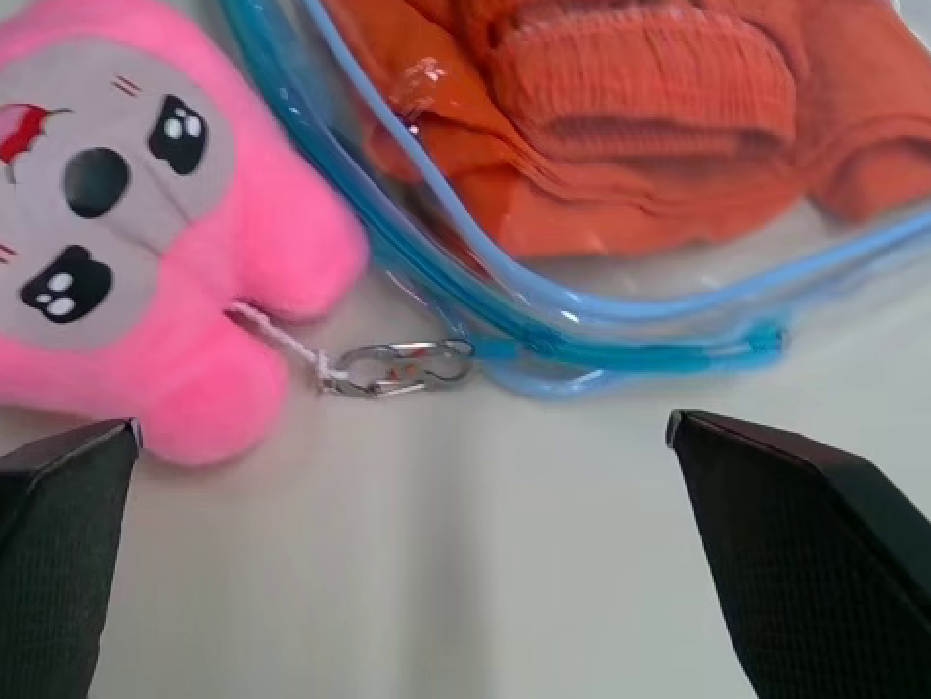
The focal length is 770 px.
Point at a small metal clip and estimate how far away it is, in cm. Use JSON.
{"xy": [382, 371], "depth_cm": 19.0}
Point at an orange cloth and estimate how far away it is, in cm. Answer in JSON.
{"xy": [626, 87], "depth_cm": 18.3}
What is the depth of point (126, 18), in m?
0.154
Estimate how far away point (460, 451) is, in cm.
19.9
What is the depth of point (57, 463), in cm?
7.9
